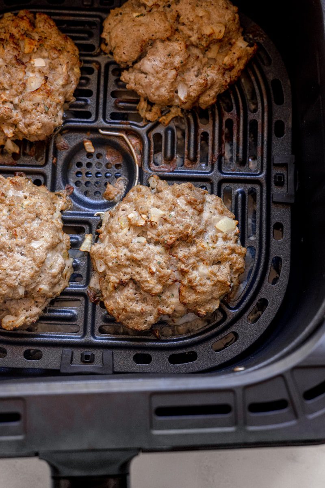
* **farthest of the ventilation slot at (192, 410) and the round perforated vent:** the round perforated vent
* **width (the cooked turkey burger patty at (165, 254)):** 90 mm
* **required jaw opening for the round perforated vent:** 46 mm
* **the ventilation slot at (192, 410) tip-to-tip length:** 38 mm
